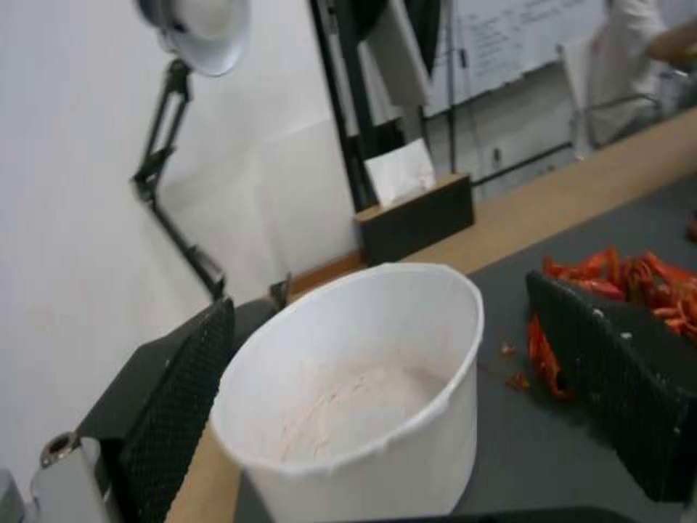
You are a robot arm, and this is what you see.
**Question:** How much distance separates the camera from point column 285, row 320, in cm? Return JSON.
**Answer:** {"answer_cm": 40.9}

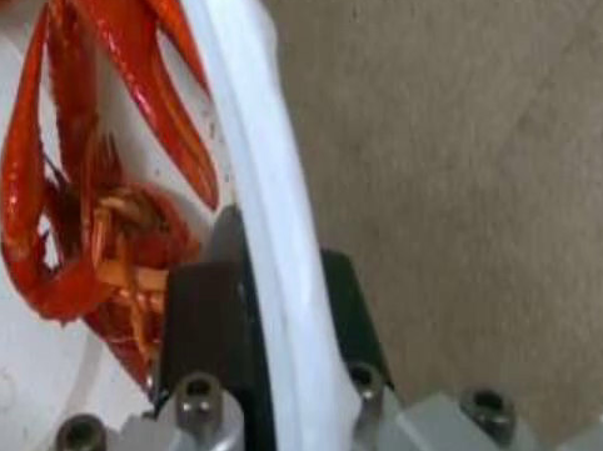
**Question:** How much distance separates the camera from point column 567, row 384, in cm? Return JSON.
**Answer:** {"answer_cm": 71.3}

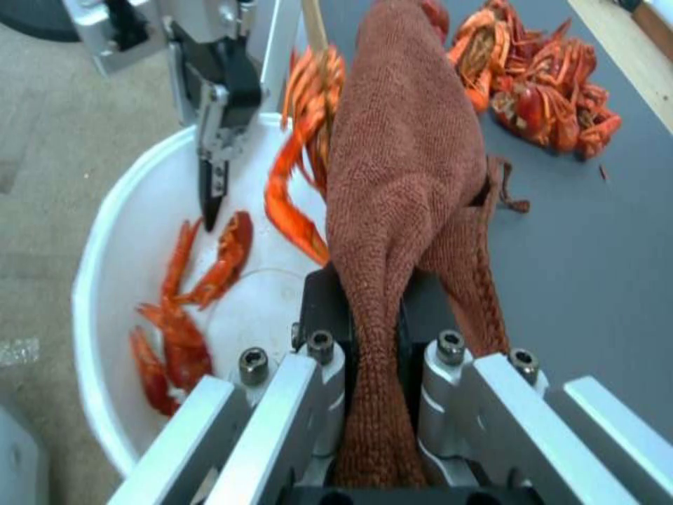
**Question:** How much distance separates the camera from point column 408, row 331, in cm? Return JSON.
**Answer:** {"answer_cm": 9.6}

